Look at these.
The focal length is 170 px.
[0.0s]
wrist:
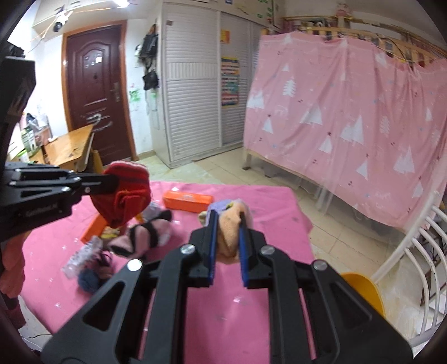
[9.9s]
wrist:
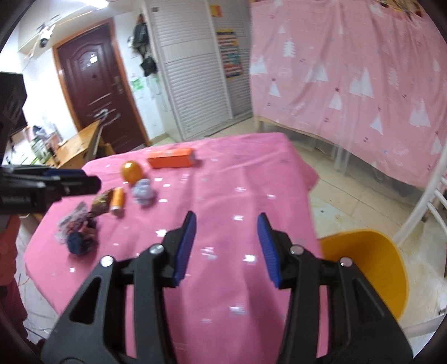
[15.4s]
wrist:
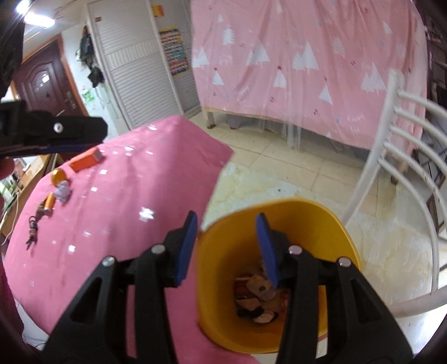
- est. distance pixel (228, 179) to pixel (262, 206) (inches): 38.9
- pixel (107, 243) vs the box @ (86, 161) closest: pixel (107, 243)
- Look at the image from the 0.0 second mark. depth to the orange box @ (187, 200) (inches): 11.5
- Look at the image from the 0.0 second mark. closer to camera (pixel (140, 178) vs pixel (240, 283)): pixel (140, 178)
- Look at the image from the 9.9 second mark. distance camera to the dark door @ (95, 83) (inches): 57.5
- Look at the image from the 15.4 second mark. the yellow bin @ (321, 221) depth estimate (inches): 9.4
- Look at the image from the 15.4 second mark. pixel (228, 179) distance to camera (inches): 49.0
